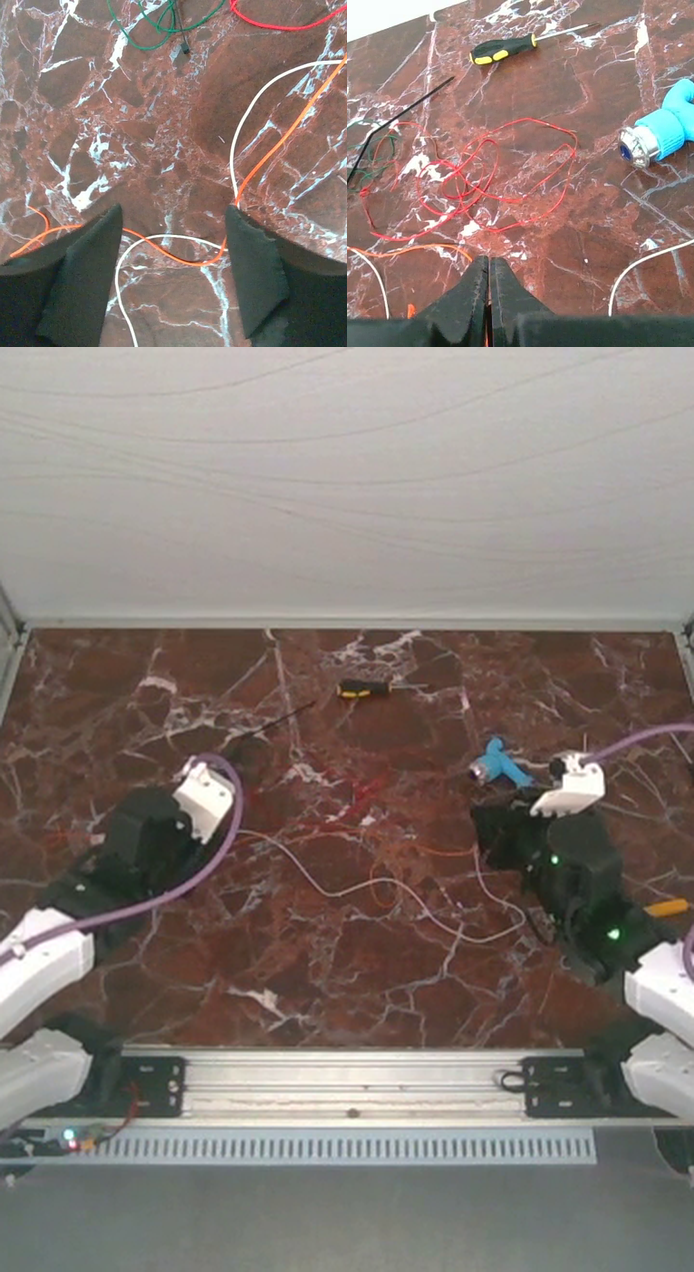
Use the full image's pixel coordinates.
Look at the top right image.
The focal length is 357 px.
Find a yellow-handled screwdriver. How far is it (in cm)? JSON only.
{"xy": [508, 50], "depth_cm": 42.7}
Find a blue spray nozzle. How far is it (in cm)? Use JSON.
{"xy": [671, 127], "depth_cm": 27.6}
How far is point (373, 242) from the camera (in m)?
0.423
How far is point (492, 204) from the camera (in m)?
0.365
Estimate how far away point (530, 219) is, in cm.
33.8
